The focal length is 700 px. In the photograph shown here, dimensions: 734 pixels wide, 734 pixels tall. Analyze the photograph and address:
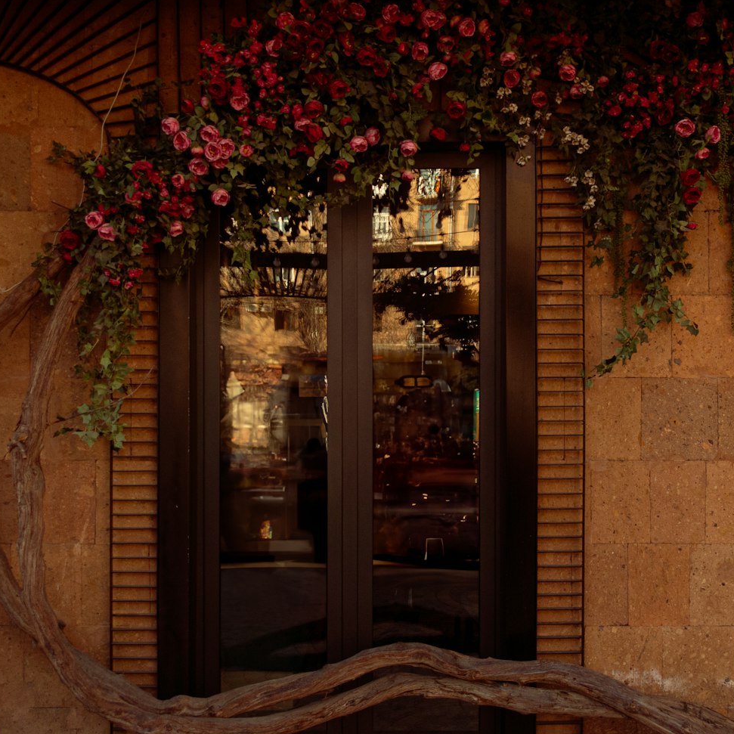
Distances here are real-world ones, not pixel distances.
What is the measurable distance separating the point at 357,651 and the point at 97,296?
2291mm

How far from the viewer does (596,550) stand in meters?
3.65

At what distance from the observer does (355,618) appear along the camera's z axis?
12.4 feet

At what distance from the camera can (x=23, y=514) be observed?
329 cm

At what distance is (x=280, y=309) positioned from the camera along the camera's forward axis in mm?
3883

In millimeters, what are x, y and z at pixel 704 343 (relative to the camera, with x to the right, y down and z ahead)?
(1763, -122, 3665)

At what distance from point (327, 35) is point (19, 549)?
282 centimetres

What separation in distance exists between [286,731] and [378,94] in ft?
9.99

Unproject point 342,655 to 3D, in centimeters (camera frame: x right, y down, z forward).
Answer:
(-13, 154, 376)

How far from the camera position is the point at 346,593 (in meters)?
3.77

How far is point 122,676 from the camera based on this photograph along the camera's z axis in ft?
11.4

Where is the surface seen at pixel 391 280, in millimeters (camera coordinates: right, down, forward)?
(136, -473, 3832)

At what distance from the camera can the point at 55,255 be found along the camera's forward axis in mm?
3501

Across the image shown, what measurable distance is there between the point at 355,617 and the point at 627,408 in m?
1.81

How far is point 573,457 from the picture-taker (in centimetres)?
362

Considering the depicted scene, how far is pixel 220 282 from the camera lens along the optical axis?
3.82 meters

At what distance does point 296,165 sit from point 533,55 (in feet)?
4.21

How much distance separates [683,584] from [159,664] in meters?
2.75
